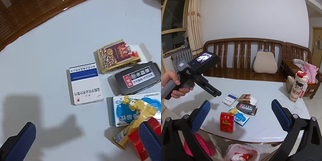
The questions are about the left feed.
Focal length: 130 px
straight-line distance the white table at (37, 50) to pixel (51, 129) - 22 centimetres
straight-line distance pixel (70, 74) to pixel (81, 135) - 13 centimetres
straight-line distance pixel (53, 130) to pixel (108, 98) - 14 centimetres
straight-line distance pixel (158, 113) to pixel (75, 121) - 18 centimetres
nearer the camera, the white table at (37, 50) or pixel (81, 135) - pixel (81, 135)
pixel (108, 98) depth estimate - 27 centimetres
